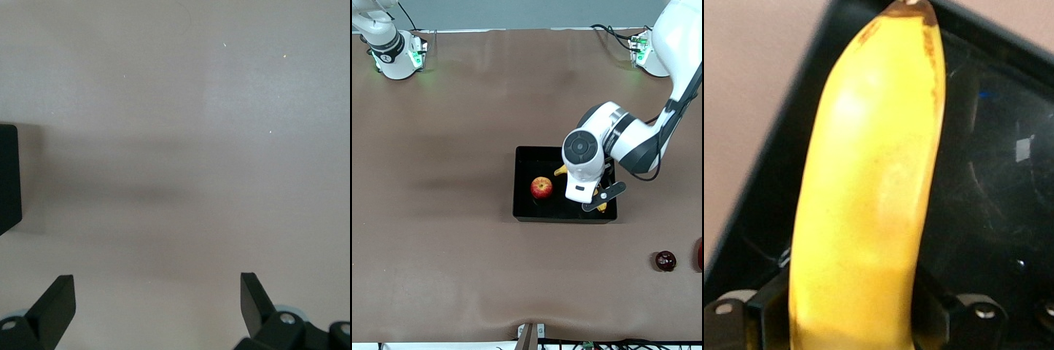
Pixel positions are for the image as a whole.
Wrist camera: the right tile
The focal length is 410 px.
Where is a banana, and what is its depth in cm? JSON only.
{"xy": [866, 222], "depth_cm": 10.3}
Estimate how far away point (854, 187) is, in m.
0.102
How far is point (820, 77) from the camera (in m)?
0.299
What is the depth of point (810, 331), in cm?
10.6
